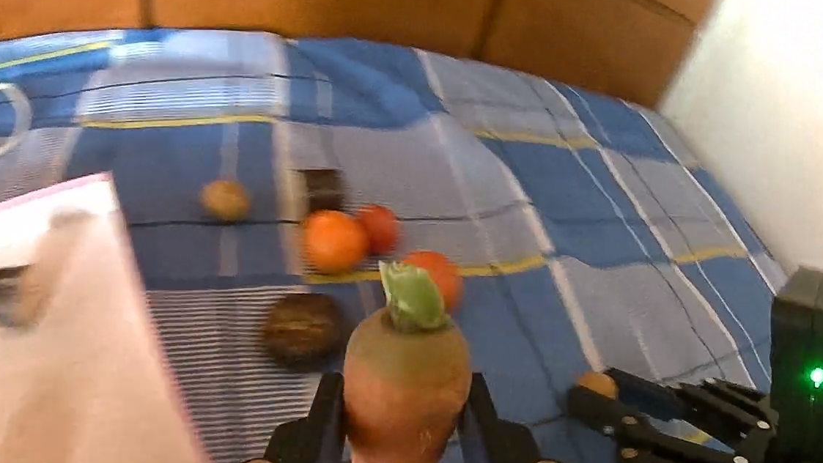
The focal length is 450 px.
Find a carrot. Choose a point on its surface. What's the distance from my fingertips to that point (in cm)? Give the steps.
Where the fingertips would meet: at (399, 383), depth ≈ 13.1 cm
Carrot: at (406, 401), depth ≈ 9.8 cm
Ahead = object depth - fingertip depth = 9.8 - 13.1 = -3.3 cm
Right of the fingertips ≈ 0.2 cm
Down from the fingertips ≈ -0.4 cm
Straight-line distance = √(ahead² + right² + down²) = √((-3.3)² + 0.2² + (-0.4)²) = 3.3 cm
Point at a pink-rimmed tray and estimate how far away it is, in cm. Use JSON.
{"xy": [38, 401], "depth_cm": 15.8}
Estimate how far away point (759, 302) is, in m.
0.37
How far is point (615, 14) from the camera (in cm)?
50.5
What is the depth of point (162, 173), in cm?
27.7
